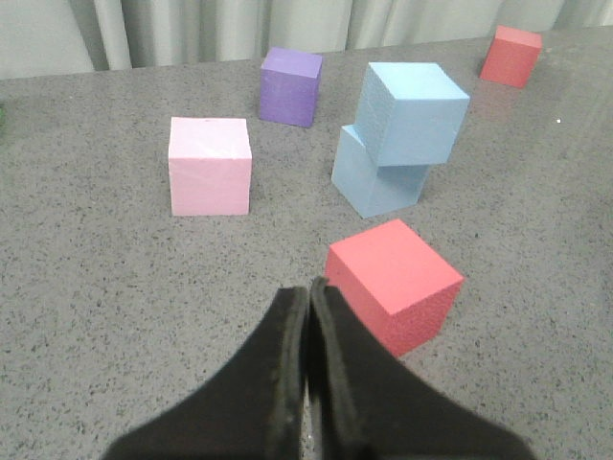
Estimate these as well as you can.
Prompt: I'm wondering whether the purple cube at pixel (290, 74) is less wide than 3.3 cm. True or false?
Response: false

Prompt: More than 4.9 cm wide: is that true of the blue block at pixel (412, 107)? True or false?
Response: true

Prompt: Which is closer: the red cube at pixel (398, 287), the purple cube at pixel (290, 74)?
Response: the red cube

